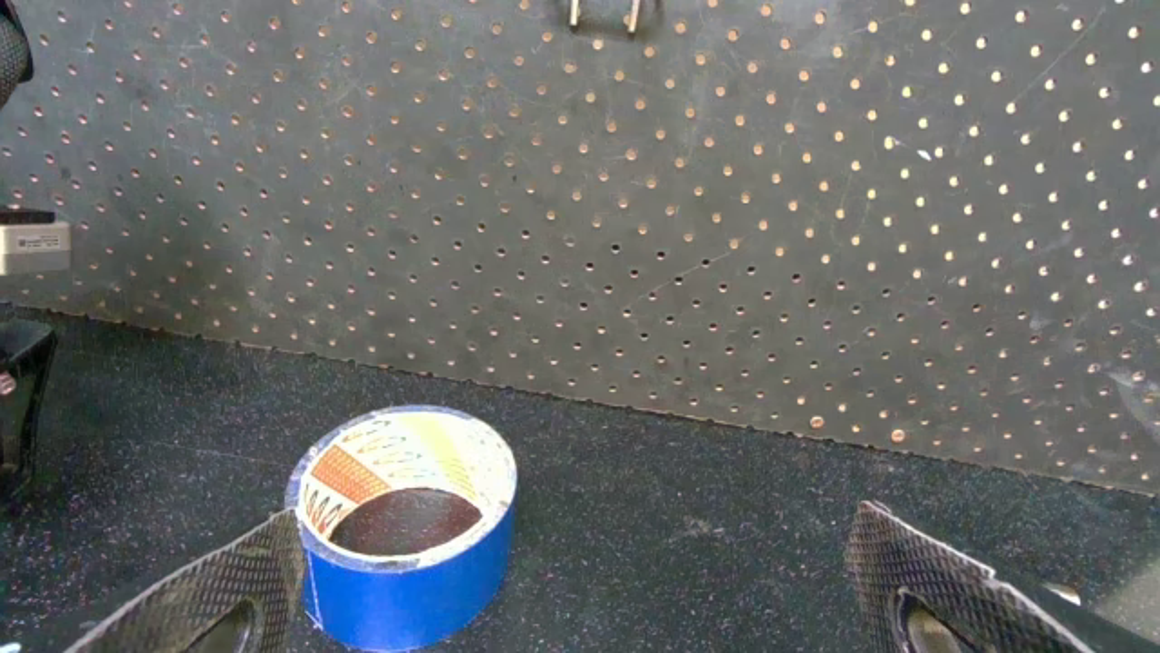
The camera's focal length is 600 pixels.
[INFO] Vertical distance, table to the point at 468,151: 14.4 cm.
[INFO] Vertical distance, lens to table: 23.1 cm.
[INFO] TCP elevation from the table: 15.4 cm.
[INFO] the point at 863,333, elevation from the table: 7.7 cm.
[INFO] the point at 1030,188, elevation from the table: 16.9 cm.
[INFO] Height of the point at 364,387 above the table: 0.0 cm.
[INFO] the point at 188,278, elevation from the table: 4.1 cm.
